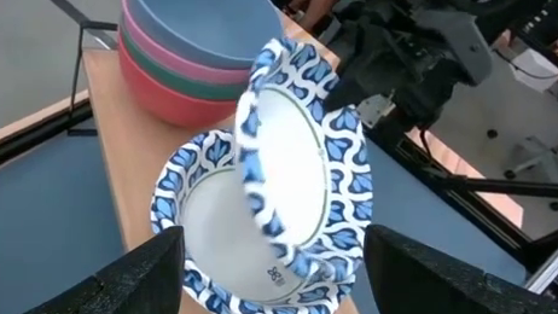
Prompt: How far is the point at x=100, y=245 located from the patterned bowl seen at x=306, y=178?
Response: 25.6 cm

Prompt: Tell me: the point at x=416, y=112 or the patterned bowl seen at x=306, y=178, which is nearer the camera?
Response: The patterned bowl seen at x=306, y=178

Prompt: The point at x=100, y=245 is how far from the camera?
Response: 42.9 cm

Prompt: Which lies at the greater depth: the point at x=186, y=215 or the point at x=85, y=308?
Response: The point at x=186, y=215

Prompt: So which is further, the point at x=346, y=16 or the point at x=422, y=1?
Response: The point at x=346, y=16

Prompt: Along the viewing direction, how far away is the point at x=261, y=259?
Response: 32.5 cm

